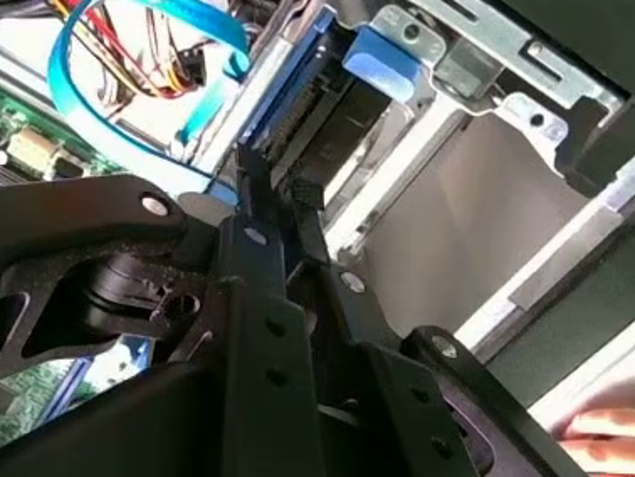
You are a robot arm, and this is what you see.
Operator: distance from pixel [434, 440] to pixel [464, 361]? Use centimeters. Roughly is fine. Return JSON.
Robot: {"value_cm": 4}
Operator: the depth at pixel [464, 361]? Use centimeters. Roughly is fine. Return JSON.
Robot: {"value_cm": 12}
Operator: Less than 13cm from the camera: is that where pixel [19, 276] is? Return JSON.
Robot: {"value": true}
Operator: farther from camera: pixel [434, 440] than pixel [69, 9]? Return JSON.
Robot: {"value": false}
